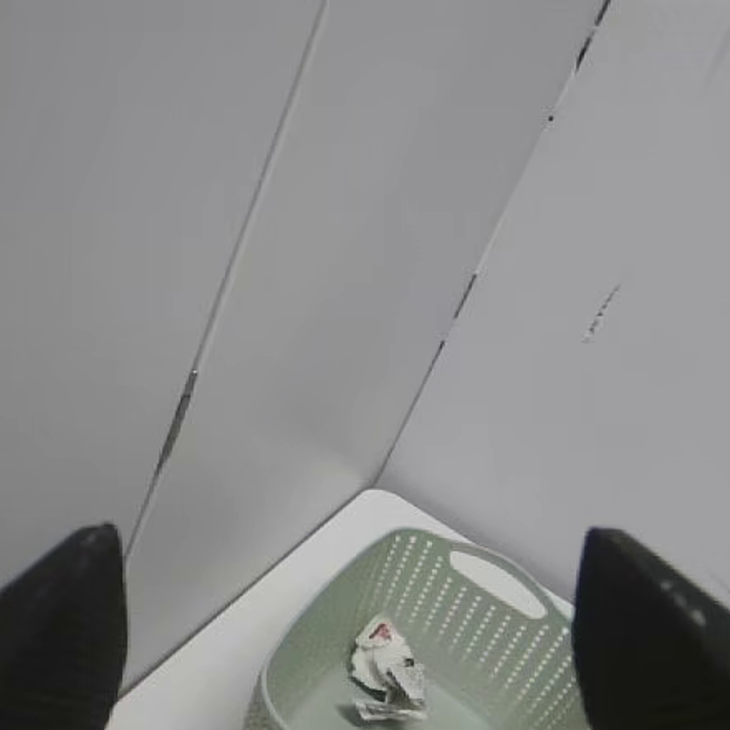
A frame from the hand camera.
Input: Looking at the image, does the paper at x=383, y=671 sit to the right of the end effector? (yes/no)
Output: Yes
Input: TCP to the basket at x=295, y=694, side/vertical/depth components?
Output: Left by 2.4 centimeters; down by 27.0 centimeters; forward by 27.4 centimeters
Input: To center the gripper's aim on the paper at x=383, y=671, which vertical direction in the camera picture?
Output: Down
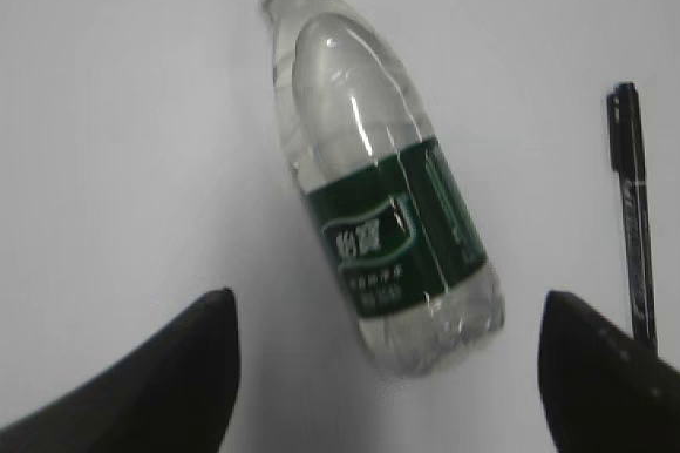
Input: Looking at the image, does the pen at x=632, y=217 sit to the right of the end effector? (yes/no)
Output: Yes
